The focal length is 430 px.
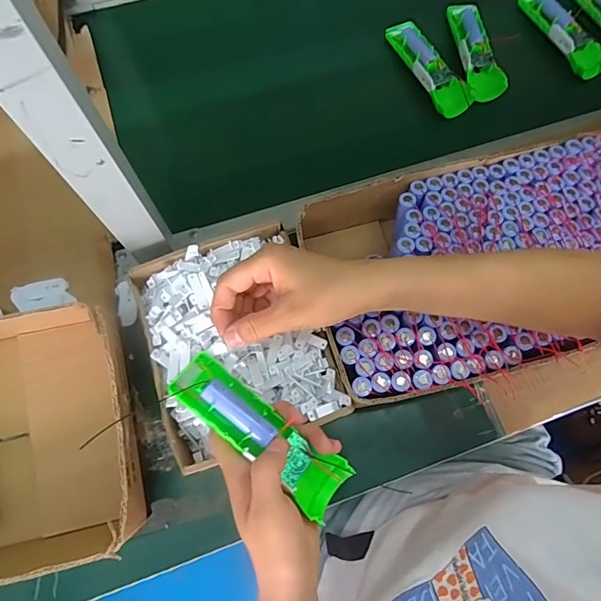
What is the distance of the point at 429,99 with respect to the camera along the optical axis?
574 millimetres

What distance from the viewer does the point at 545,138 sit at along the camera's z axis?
0.513 metres

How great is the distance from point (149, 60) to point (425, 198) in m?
0.555

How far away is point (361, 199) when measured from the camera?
1.460ft

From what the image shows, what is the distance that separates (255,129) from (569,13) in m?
0.491

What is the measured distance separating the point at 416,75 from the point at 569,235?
29.0 cm

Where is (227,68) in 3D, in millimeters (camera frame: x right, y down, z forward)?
(-122, -389, 734)

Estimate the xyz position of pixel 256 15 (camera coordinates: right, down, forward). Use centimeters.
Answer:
(-6.7, -44.0, 67.7)

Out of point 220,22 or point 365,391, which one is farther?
point 220,22

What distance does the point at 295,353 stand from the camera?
0.407 meters

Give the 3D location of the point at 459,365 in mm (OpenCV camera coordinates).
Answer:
(150, 61, 402)

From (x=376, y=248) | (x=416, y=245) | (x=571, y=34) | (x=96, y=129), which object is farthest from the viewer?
(x=571, y=34)

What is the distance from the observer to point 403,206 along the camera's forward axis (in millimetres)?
456

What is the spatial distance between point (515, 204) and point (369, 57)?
0.332m

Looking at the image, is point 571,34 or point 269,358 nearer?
point 269,358

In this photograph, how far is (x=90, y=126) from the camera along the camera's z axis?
294 mm

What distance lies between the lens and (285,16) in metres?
0.663

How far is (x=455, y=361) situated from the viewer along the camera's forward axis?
40.4 cm

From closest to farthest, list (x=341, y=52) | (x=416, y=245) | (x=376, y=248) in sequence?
(x=416, y=245) → (x=376, y=248) → (x=341, y=52)

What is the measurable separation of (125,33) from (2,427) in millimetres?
611

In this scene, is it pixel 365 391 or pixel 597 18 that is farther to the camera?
pixel 597 18

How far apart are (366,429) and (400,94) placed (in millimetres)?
467

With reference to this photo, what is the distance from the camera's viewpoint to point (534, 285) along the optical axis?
0.325m
